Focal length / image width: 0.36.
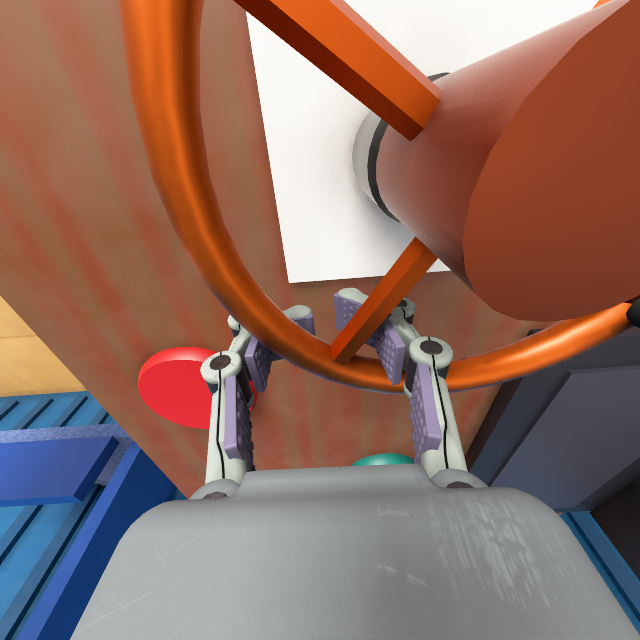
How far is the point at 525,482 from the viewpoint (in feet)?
1.265

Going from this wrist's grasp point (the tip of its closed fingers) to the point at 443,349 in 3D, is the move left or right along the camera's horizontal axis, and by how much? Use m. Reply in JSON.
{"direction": "right", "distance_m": 0.041}

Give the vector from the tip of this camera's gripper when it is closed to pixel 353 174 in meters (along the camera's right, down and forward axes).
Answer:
(0.017, -0.087, 0.021)

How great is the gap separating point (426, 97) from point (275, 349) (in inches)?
3.55

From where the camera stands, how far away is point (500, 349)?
0.123 m

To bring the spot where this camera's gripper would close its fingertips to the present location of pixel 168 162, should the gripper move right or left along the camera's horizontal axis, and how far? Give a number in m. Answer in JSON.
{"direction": "left", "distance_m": 0.043}

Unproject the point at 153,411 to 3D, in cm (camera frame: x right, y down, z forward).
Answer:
(-19.3, 10.6, 29.8)

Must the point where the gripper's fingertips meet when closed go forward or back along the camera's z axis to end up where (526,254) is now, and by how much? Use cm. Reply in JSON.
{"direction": "back", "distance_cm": 9.1}

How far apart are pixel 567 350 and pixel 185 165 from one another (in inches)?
6.20

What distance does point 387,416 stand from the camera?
31.7cm

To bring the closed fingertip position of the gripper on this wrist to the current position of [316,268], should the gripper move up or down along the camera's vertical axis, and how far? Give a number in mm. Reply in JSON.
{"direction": "up", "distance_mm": 36}

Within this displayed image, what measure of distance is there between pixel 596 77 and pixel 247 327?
0.098 m

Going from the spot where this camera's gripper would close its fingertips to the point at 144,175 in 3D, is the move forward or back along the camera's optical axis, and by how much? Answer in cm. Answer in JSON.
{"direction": "forward", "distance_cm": 2.0}

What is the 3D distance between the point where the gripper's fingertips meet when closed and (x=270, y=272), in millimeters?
81

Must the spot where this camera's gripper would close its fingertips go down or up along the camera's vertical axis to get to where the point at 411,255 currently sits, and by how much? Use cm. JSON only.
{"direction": "up", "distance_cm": 1.8}

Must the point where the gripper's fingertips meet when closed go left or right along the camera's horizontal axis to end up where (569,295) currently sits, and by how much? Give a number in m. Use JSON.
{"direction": "right", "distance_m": 0.049}

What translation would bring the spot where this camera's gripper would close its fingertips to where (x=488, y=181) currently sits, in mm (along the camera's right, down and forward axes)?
(23, -19, -99)

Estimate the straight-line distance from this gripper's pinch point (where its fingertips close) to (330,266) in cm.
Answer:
6.7

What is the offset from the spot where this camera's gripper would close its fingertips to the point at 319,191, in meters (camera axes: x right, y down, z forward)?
(-0.004, -0.079, 0.026)

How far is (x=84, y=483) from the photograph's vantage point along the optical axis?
2.234 ft
